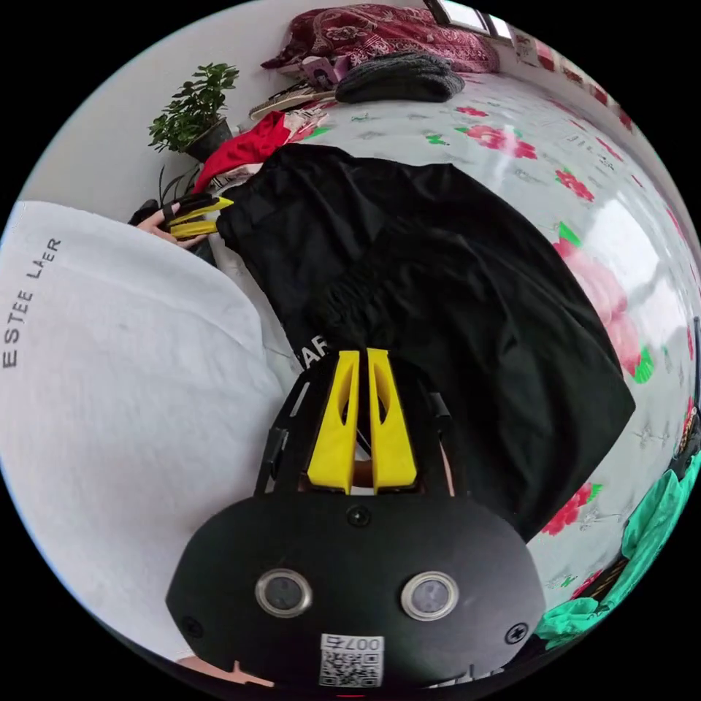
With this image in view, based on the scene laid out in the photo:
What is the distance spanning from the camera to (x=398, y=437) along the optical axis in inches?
2.76

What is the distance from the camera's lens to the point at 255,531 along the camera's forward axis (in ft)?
0.128

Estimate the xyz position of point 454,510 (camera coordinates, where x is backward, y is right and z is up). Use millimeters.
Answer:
(-42, 28, -42)

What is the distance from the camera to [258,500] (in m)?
0.047

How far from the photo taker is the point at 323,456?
65 mm

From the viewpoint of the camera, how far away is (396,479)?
0.058 metres

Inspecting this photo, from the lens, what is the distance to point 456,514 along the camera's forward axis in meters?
0.041

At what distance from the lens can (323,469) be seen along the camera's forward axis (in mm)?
62

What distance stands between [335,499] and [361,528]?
0.011 metres

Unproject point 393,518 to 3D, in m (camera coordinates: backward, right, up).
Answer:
(-0.043, 0.011, -0.042)

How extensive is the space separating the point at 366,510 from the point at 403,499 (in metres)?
0.010

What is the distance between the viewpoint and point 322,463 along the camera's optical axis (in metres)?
0.063

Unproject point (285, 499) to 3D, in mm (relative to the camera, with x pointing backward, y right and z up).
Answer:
(-48, -19, -40)

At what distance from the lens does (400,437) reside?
7.0 centimetres
